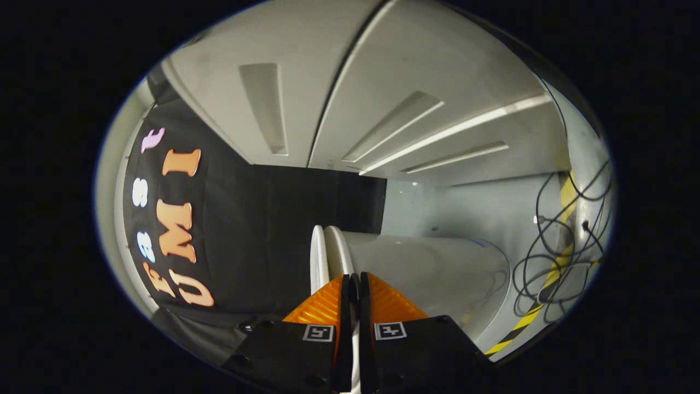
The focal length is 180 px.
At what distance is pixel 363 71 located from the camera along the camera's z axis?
97mm

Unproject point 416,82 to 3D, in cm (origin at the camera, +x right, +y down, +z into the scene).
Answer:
(4.8, -10.5, 10.1)

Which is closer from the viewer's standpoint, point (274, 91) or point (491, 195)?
point (274, 91)

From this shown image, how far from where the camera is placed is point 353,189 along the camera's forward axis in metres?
1.28

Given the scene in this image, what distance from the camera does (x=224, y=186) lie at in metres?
0.83

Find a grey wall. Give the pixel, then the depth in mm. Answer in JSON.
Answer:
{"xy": [481, 213], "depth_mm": 418}

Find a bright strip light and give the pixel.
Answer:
[454,132]

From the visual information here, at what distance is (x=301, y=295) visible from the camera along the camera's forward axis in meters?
1.09

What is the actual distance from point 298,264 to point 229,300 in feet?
2.21

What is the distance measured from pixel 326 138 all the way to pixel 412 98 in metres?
0.15

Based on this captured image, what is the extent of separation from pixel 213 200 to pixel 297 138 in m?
0.93

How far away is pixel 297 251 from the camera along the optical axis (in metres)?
1.08

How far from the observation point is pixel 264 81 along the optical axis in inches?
4.17

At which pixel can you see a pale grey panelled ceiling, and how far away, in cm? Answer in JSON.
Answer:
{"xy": [383, 82], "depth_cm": 10.9}

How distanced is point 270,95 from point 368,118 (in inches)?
4.41

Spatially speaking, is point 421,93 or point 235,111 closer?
point 421,93

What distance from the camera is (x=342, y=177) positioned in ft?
4.05

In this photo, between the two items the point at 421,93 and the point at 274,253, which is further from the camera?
the point at 274,253

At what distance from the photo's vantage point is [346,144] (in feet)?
0.89

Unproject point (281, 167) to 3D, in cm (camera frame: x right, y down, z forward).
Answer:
(-45.2, -22.7, 100.8)

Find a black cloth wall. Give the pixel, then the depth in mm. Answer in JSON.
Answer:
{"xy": [262, 219], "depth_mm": 962}
